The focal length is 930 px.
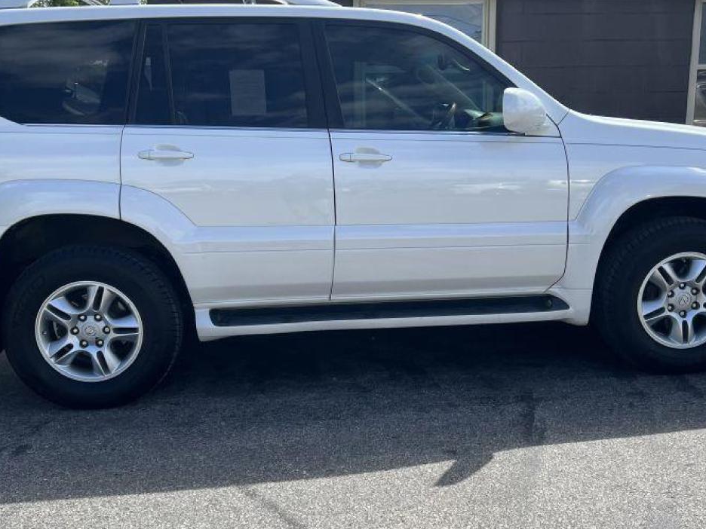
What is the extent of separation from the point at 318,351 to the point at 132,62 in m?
2.09

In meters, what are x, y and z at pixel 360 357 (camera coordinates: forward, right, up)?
(5.66, 0.05, -0.57)

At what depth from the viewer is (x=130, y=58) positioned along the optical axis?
4.77 meters

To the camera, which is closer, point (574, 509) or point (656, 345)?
point (574, 509)

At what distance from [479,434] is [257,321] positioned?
1.26m

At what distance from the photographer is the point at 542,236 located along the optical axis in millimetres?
4910

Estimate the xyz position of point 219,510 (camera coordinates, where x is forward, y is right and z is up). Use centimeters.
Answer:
(357, -52, -96)

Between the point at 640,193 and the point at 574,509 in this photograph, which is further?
the point at 640,193

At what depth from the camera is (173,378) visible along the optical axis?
5.27 meters

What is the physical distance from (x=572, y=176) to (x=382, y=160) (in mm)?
1025

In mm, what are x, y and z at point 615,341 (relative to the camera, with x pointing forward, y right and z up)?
(5090, 1446, -427)

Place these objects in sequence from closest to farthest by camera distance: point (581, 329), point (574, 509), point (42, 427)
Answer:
point (574, 509) < point (42, 427) < point (581, 329)

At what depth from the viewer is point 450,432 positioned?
4.35 m

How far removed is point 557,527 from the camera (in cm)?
337

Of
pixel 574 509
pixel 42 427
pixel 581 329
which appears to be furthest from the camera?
pixel 581 329

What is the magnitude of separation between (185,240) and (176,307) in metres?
0.36

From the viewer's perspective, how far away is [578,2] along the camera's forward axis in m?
9.14

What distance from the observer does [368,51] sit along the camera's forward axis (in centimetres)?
499

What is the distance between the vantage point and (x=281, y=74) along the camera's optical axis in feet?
15.9

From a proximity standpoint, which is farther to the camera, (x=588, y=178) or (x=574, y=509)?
(x=588, y=178)

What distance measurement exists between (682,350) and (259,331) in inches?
92.2

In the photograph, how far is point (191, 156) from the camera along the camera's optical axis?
15.1 feet

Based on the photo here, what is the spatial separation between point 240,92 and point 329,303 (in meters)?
1.19
